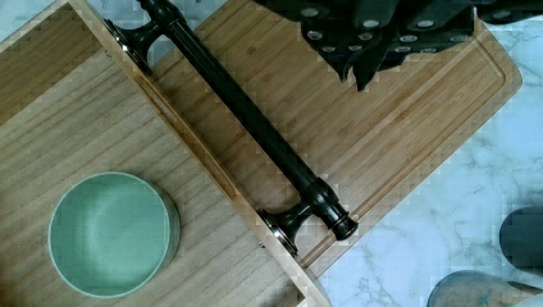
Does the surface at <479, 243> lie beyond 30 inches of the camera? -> no
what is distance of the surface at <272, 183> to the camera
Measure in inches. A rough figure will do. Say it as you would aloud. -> seventeen inches
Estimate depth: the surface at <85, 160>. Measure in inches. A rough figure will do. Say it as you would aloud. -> sixteen inches
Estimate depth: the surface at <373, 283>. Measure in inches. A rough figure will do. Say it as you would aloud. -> seventeen inches
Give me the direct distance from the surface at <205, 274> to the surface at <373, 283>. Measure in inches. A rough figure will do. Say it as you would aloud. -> seven inches
